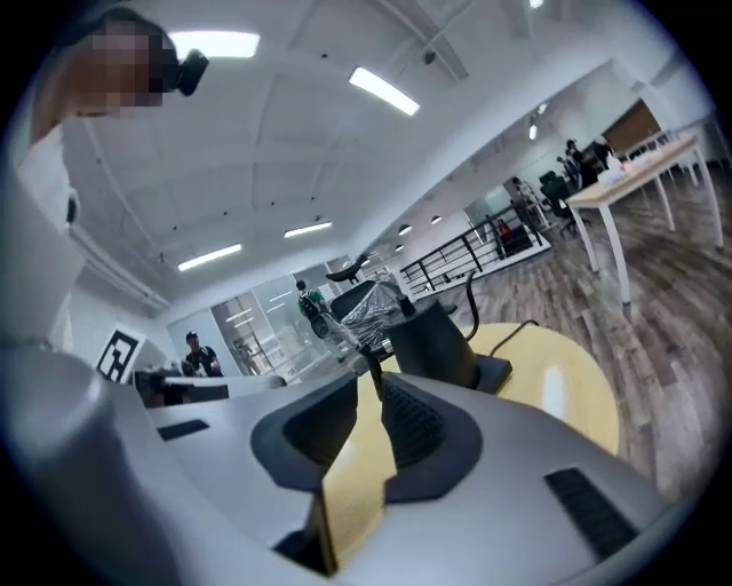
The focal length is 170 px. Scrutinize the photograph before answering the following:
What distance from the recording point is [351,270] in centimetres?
130.3

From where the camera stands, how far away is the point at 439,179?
9.469 feet

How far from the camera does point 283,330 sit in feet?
12.605

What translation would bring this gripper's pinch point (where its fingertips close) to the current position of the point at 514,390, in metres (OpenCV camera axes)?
(0.226, 0.099, 0.080)

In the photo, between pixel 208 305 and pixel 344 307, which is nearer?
pixel 344 307

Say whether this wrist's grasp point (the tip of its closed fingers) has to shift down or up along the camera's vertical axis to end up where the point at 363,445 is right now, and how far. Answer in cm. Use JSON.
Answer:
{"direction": "down", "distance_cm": 22.3}

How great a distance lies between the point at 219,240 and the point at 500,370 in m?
4.842

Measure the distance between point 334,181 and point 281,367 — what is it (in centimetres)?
456.6

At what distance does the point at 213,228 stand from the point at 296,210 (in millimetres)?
1991

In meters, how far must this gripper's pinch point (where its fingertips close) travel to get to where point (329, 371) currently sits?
3.404

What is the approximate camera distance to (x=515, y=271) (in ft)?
7.492

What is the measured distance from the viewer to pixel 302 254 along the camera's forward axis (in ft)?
15.064

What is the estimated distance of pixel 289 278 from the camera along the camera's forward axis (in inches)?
166.85

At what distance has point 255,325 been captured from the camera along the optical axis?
11.856ft

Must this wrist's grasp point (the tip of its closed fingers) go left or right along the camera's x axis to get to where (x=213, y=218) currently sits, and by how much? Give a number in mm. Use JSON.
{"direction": "left", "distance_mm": 3049}

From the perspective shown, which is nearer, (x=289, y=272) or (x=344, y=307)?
(x=344, y=307)

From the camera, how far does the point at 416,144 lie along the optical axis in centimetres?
277.0

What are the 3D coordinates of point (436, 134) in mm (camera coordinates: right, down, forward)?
(1301, -2898, 2454)

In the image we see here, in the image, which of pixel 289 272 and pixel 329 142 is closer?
pixel 329 142

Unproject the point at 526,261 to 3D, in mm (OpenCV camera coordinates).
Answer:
(2743, -470, 2312)

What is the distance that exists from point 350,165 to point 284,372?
4989mm

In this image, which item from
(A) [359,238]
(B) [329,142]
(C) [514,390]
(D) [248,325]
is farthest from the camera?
(A) [359,238]

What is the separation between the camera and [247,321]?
355.2cm

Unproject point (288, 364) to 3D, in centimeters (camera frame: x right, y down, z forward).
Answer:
(-186.5, 180.7, 371.6)

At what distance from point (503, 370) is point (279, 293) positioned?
4487mm

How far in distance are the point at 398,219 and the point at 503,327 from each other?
4098 millimetres

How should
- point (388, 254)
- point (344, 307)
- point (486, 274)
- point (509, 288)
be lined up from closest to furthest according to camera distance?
point (344, 307)
point (509, 288)
point (486, 274)
point (388, 254)
